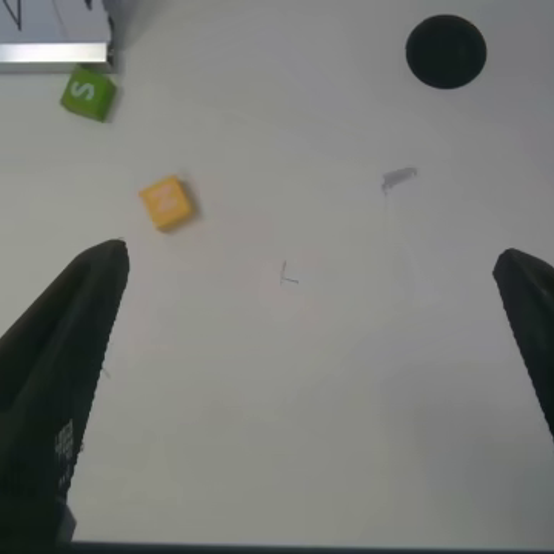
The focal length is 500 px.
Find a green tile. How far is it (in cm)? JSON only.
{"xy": [88, 93], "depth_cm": 35.9}
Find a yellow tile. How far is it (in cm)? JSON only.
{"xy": [163, 197], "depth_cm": 34.9}
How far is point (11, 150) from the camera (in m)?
0.375
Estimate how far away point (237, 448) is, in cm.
34.2
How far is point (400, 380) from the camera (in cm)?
34.3
